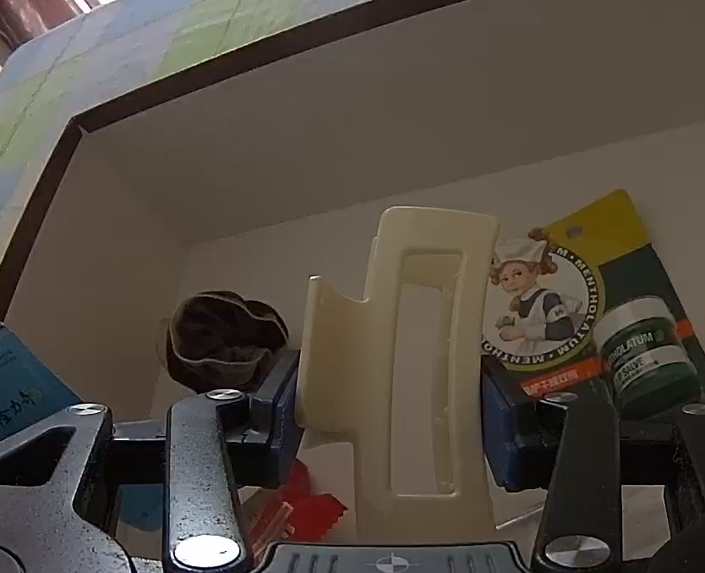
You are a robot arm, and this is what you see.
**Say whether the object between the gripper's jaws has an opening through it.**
Yes, it does

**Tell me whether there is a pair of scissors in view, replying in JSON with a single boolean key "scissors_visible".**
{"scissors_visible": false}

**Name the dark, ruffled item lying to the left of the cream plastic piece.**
a dark, bunched-up piece of fabric

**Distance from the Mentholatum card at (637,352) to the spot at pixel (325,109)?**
0.179 m

